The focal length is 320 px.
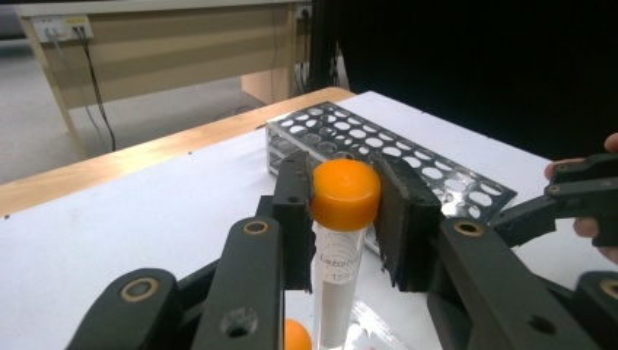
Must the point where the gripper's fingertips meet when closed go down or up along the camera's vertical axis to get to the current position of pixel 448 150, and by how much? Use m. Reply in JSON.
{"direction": "up", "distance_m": 0.039}

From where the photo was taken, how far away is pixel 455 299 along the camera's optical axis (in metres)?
0.073

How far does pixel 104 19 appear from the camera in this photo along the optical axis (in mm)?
1236

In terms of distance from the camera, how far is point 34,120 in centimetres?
194.6

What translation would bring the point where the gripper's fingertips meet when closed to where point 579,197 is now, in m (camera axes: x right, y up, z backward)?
(0.143, -0.011, -0.065)

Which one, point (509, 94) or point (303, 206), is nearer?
point (303, 206)

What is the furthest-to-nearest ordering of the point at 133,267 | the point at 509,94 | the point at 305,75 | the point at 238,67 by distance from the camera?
the point at 305,75
the point at 238,67
the point at 509,94
the point at 133,267

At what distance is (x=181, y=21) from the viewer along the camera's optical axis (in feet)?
4.625

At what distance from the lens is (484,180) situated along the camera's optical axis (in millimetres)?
290

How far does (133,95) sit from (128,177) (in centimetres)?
125.1

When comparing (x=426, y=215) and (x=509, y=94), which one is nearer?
(x=426, y=215)

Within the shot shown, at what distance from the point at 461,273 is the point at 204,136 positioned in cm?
50.2

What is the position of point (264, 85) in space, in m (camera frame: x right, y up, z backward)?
(-0.293, 0.593, -2.089)

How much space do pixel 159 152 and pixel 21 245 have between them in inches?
8.10

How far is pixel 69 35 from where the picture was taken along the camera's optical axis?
1193 millimetres

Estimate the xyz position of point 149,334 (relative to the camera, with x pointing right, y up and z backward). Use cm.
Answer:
(-2.4, -2.4, -4.7)

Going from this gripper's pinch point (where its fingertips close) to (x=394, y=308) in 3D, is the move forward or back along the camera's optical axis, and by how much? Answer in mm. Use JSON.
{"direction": "forward", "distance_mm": 150}

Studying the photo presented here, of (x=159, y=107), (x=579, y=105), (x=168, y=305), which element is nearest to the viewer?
(x=168, y=305)

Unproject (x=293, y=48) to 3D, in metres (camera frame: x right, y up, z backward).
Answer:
(-0.085, 0.708, -1.772)

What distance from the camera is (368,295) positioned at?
27.0 cm

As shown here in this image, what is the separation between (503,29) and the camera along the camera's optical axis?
942 mm

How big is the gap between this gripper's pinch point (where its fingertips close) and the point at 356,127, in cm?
26.0

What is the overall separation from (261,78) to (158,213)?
6.173 feet

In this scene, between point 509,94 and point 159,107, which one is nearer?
point 509,94

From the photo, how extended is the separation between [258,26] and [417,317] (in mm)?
1664

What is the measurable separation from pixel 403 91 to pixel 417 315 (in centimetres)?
121.1

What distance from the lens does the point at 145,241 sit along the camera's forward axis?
0.307m
